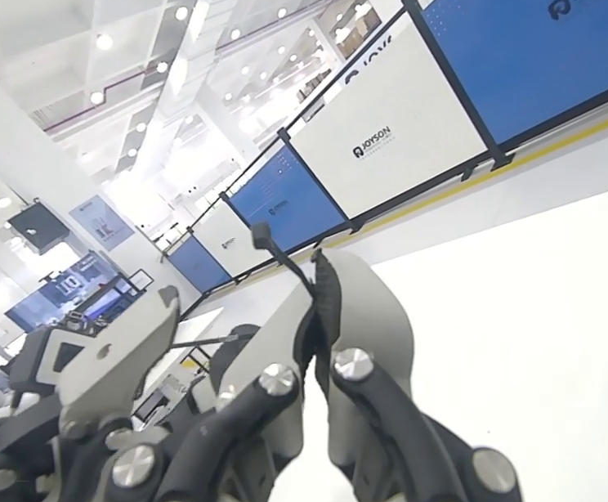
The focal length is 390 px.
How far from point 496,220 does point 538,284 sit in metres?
1.607

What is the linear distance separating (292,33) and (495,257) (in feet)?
28.833

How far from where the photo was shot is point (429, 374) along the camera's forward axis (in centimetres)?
34.8

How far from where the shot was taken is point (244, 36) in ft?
25.534

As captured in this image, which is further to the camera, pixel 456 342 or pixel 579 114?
pixel 579 114

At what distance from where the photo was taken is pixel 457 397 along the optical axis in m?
0.303

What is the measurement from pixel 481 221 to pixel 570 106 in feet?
2.615

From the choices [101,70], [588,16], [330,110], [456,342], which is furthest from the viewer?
[101,70]

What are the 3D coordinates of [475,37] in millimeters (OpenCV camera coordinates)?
(926, -1115, 2023)

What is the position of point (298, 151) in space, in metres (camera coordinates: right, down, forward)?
(-0.006, -0.792, 3.147)

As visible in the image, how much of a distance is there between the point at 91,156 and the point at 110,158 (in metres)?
0.329

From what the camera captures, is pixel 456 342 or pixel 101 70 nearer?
pixel 456 342

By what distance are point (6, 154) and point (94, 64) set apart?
3220mm

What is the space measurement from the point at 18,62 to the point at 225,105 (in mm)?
3290

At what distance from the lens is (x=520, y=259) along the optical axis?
0.390 meters

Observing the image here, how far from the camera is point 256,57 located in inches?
307.42

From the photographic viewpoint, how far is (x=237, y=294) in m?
4.013

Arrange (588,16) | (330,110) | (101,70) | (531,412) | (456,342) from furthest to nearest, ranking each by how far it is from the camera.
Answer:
1. (101,70)
2. (330,110)
3. (588,16)
4. (456,342)
5. (531,412)

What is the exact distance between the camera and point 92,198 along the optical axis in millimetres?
4913

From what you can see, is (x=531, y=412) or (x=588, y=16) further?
(x=588, y=16)

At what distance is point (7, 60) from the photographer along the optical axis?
6.306 metres

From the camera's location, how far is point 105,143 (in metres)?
7.526

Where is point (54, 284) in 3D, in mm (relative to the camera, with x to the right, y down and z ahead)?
(-2955, 431, 4527)
